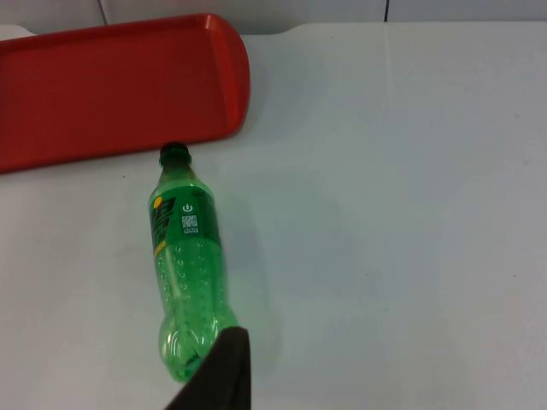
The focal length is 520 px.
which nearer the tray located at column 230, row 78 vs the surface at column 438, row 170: the surface at column 438, row 170
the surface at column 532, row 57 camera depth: 65.1 cm
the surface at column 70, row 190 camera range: 54.7 cm
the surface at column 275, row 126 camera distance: 59.5 cm
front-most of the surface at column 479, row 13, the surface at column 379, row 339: the surface at column 379, row 339
